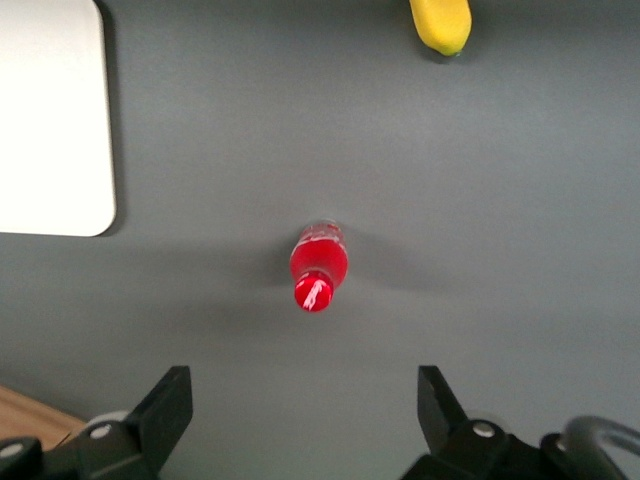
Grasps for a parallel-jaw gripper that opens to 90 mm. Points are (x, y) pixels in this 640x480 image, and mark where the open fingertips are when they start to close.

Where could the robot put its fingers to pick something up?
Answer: [[284, 269], [352, 278]]

